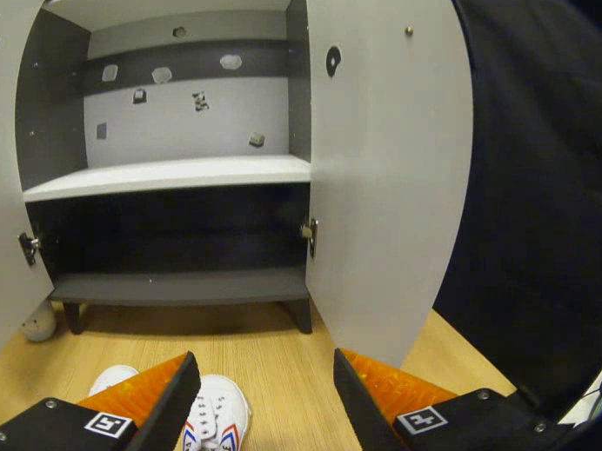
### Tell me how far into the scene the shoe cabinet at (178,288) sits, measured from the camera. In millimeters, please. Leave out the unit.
398

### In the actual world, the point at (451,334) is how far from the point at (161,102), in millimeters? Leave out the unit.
802

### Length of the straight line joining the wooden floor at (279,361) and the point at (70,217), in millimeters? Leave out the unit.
508

